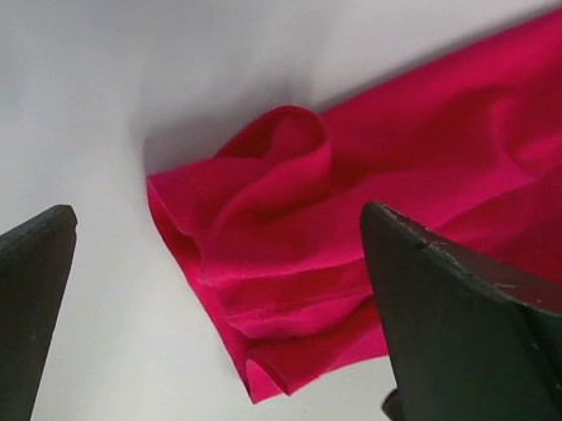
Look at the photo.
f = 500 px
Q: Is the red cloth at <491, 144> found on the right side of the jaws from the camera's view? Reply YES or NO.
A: YES
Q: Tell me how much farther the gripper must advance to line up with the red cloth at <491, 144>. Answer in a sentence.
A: The remaining forward travel before the fingers are even with the red cloth at <491, 144> is 0.046 m.
